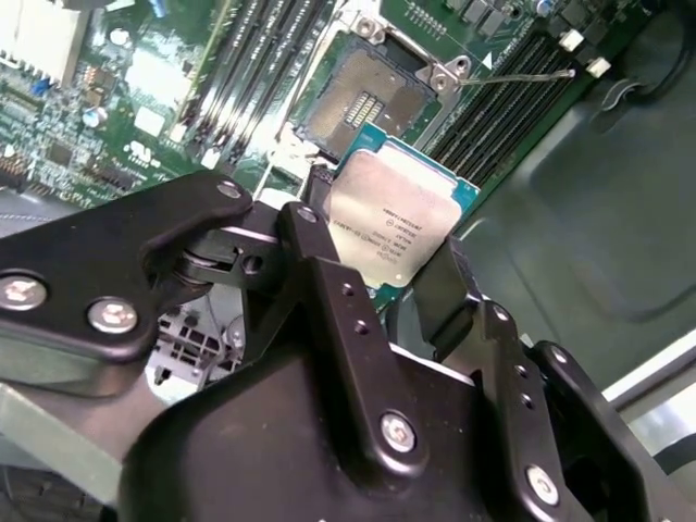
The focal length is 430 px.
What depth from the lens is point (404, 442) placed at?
64 mm

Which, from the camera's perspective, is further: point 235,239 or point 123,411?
point 235,239

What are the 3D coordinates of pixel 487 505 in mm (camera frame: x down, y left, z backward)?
(41, -23, -70)

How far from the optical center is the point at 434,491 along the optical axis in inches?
2.63

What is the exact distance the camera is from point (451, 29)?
0.208 metres

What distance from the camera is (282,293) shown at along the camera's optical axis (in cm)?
10.0

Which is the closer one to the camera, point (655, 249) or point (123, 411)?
point (123, 411)

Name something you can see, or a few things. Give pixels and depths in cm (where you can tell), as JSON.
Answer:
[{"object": "thin wire lever", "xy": [522, 76]}, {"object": "cpu", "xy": [401, 212], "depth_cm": 14.4}]

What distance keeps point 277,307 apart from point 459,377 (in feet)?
0.147

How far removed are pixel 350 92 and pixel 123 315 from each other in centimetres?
18.8

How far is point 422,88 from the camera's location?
22.1cm

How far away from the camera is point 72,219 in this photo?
7.5 cm

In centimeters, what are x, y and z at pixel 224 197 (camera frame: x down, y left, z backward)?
(-1.5, 3.0, -10.5)

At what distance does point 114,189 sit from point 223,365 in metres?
0.135

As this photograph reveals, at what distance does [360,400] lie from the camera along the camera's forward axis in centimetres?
6.6

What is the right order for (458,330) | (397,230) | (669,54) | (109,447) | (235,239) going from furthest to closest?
(669,54), (397,230), (458,330), (235,239), (109,447)

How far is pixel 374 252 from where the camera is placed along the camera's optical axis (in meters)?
0.151

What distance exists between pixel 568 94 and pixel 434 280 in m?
0.151
